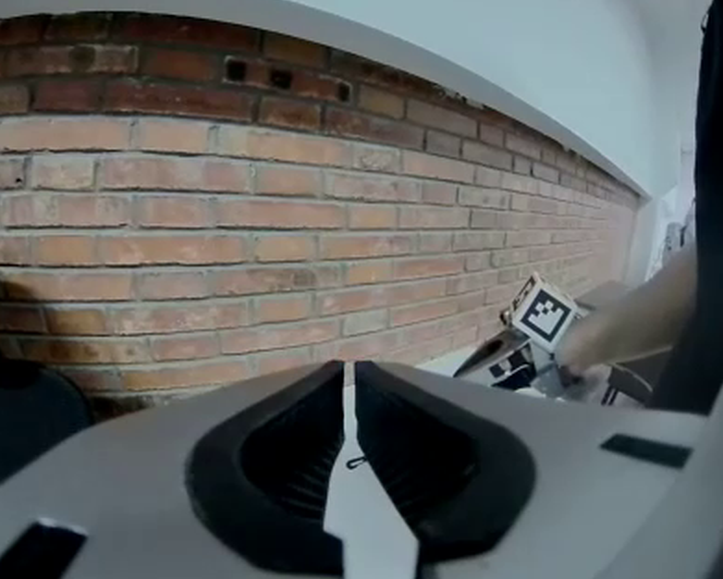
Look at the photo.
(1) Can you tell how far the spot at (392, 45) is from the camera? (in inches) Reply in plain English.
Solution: Looking through the camera, the spot at (392, 45) is about 12.8 in away.
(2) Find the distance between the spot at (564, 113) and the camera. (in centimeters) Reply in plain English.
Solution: Looking through the camera, the spot at (564, 113) is about 58.7 cm away.
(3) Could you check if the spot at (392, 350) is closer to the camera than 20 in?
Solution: no
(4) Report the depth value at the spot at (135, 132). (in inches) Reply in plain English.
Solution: The spot at (135, 132) lies at roughly 11.5 in from the camera.
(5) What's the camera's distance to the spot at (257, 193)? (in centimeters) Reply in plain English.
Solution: The camera sees the spot at (257, 193) at a depth of 42.0 cm.
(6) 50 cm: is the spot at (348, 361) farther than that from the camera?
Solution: yes
